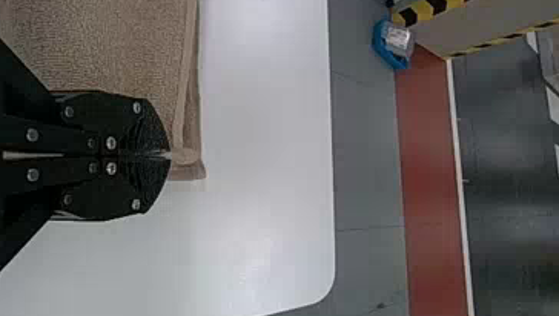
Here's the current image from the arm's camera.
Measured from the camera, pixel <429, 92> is 98.2 in away.
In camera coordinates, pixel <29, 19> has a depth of 9.4 in.
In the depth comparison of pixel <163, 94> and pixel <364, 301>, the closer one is pixel <163, 94>.
